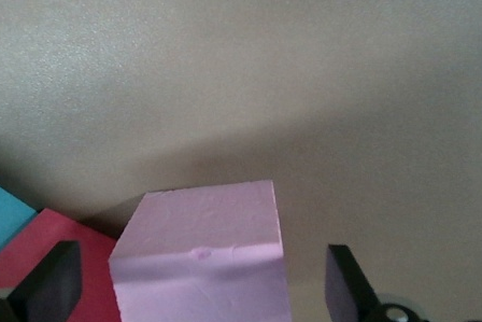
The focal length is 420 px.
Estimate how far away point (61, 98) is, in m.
0.197
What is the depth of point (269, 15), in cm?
18.7
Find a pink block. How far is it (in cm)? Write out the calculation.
Pixel: (197, 260)
Edge pixels: (115, 289), (284, 270)
Size in the image = sqrt((284 - 115)^2 + (289 - 270)^2) = 170 px
Physical size: about 6.1 cm
Distance from the camera = focal length * physical size / size in the image = 420 * 6.1 / 170 = 15.1 cm
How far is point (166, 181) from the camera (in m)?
0.204
